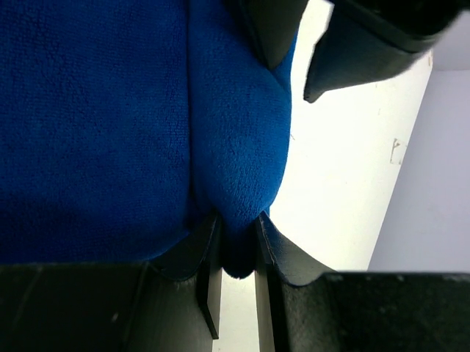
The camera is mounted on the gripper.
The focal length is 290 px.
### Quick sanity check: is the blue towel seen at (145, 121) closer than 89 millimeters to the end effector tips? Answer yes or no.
Yes.

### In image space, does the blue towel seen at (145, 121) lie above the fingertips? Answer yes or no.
Yes.

